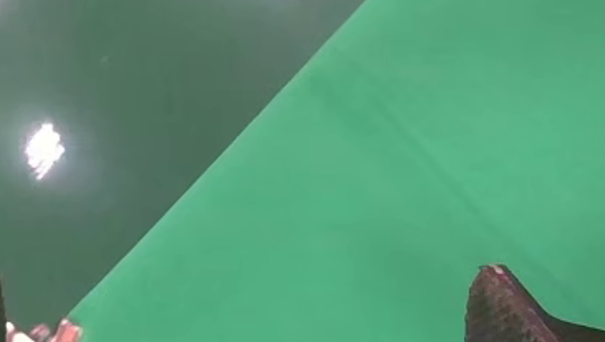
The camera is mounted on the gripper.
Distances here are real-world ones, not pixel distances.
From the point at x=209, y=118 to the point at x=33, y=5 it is 8 in.
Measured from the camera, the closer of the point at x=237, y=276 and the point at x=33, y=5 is the point at x=237, y=276.
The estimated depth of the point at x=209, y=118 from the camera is 16 in.
